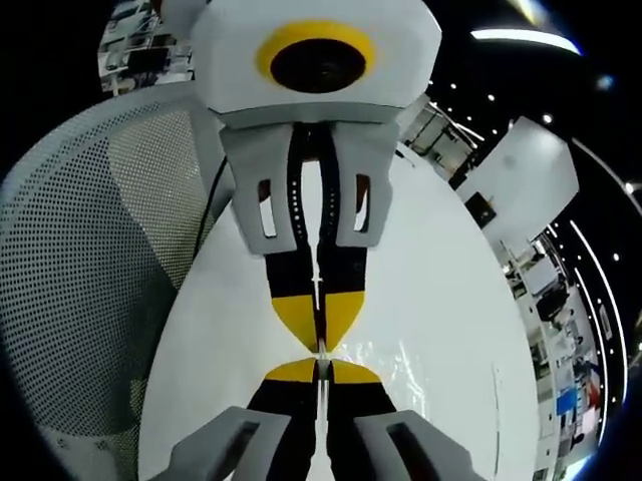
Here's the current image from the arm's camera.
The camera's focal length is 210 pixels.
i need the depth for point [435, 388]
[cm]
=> Approx. 22cm
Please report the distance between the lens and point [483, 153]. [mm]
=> Approx. 1904mm
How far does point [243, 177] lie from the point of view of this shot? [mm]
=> Approx. 89mm
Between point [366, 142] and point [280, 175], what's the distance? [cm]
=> Approx. 4cm
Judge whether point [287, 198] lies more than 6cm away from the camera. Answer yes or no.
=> Yes
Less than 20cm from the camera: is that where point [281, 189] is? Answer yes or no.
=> Yes
